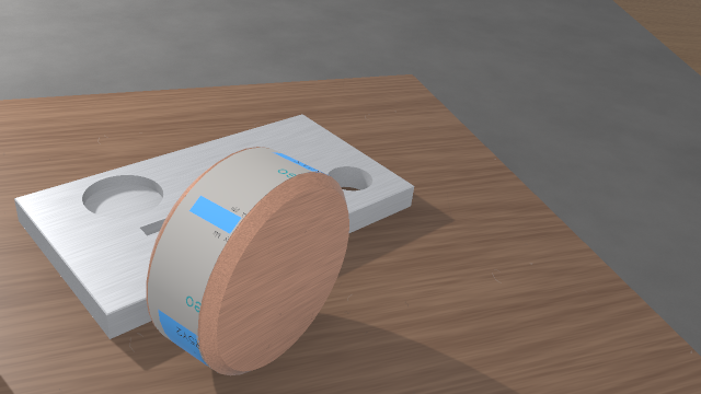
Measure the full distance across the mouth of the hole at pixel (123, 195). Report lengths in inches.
1.5
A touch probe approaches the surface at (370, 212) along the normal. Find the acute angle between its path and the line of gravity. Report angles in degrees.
90
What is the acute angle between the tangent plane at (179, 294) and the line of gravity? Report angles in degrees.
15
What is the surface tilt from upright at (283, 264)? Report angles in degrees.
0
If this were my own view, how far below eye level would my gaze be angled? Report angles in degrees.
33
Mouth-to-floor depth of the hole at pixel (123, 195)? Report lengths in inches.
0.2
